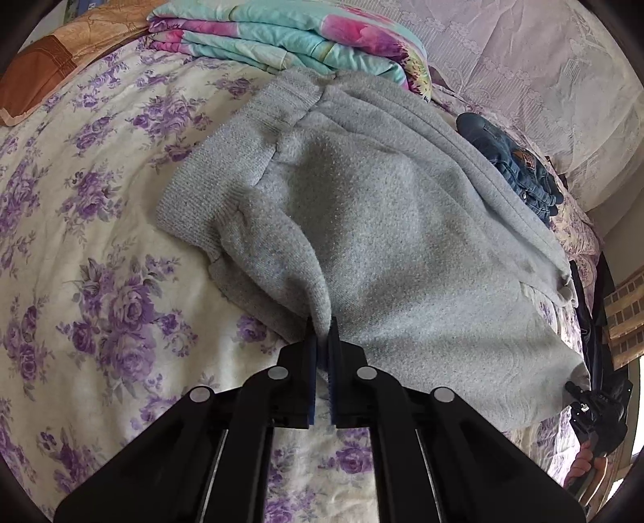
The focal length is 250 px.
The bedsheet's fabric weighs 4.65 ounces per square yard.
1. Could you estimate how much farther pixel [461, 130] is from the camera than pixel [360, 182]?
0.220 metres
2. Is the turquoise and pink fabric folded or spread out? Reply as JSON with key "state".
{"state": "folded"}
3. Depth of pixel [151, 123] from the viewer?
0.142 metres
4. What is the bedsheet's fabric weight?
The bedsheet's fabric weighs 4.65 ounces per square yard.
5. Which is at a greater distance from the camera, the point near [209, 188] or pixel [259, 386]?
the point near [209, 188]
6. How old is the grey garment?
The photo can't show how old the grey garment is.
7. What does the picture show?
A black gripper reaches over a crumpled grey garment on a floral bedsheet, with other fabrics nearby and a second gripper at the right.
8. Give me the depth of pixel [168, 232].
0.119 metres
